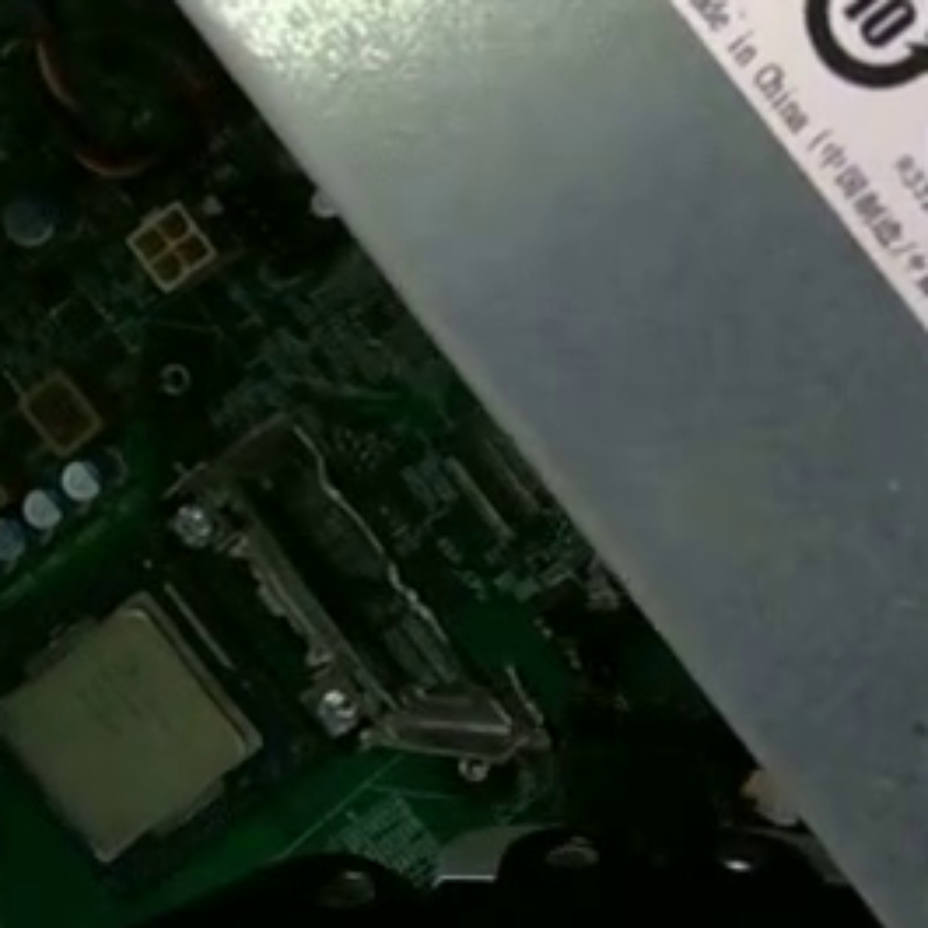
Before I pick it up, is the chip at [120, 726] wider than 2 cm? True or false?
true
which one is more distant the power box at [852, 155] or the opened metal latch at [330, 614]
the opened metal latch
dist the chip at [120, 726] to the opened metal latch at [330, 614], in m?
0.036 m
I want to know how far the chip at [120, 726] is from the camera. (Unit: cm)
21.0 cm
